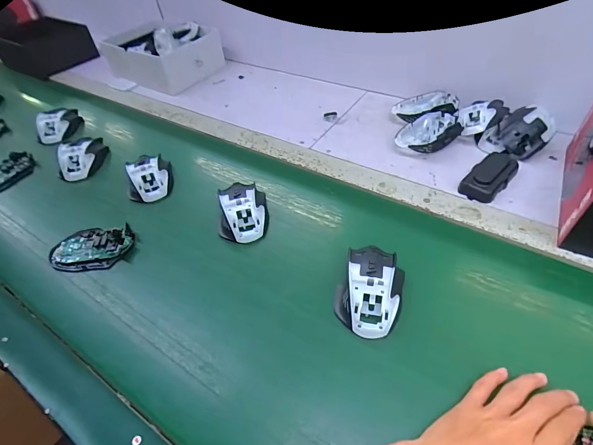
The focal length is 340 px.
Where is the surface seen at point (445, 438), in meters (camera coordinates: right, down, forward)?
(0.119, 0.172, 0.272)

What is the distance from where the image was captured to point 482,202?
0.499 m

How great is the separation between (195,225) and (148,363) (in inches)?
7.93

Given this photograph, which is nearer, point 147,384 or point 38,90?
point 147,384

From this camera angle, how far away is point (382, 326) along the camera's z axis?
37.1 cm

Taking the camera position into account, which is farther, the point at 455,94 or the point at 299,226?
the point at 455,94

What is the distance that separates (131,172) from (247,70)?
1.520 feet

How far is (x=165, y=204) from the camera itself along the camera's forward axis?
55.5 centimetres

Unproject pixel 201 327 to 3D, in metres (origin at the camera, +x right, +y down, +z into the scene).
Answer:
(-0.109, 0.120, 0.393)

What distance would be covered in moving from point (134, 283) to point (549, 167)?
64.0 cm

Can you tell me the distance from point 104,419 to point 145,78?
76.7 centimetres

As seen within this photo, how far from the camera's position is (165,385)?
1.157 feet

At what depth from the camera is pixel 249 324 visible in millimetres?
397

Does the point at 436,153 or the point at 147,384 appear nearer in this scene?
the point at 147,384

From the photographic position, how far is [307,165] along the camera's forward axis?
58.9 cm

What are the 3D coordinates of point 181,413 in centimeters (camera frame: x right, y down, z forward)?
(-11.2, 18.6, 33.4)

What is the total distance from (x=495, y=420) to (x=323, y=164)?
41.9 centimetres

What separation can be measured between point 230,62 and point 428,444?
918 millimetres

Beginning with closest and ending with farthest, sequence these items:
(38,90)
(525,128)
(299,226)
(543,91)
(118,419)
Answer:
(118,419), (299,226), (525,128), (543,91), (38,90)

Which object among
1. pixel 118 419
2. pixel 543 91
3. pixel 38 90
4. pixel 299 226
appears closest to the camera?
pixel 118 419

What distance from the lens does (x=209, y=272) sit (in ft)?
1.456

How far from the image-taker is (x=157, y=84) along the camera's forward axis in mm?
827

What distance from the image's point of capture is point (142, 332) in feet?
1.299
